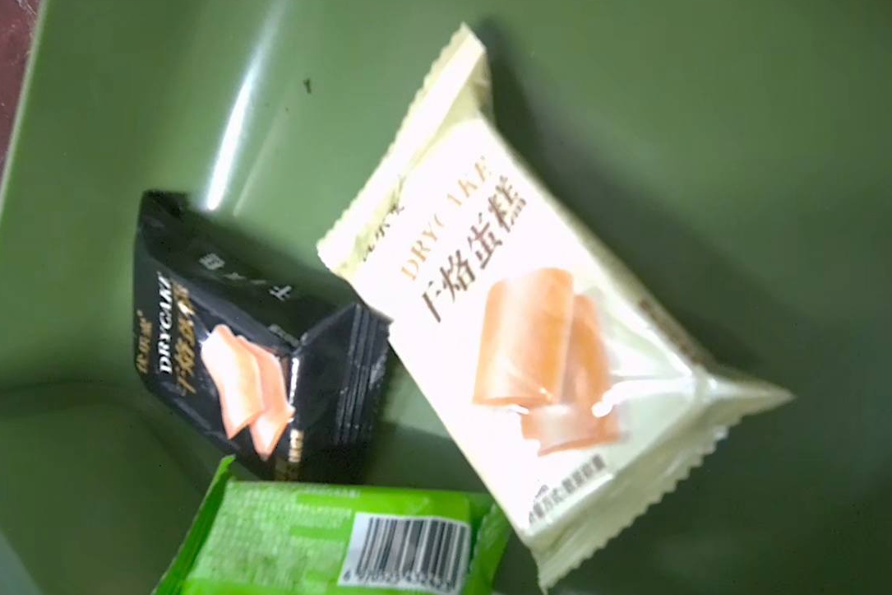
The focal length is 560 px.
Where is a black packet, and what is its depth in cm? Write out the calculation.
Location: (201, 295)
Opposite edges: (133, 286), (373, 427)
Size in the image = √((373 - 133)² + (427 - 286)²) = 278 px
True size ≈ 7.1 cm
Depth = focal length × true size / size in the image = 560 × 7.1 / 278 = 14.3 cm
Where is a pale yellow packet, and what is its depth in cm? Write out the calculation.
Location: (584, 404)
Opposite edges: (379, 164), (666, 492)
Size in the image = √((666 - 379)² + (492 - 164)²) = 436 px
True size ≈ 8.1 cm
Depth = focal length × true size / size in the image = 560 × 8.1 / 436 = 10.4 cm
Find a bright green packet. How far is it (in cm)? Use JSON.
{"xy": [326, 589], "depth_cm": 10.8}
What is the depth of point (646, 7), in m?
0.099
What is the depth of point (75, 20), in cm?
11.1
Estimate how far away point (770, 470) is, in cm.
9.9
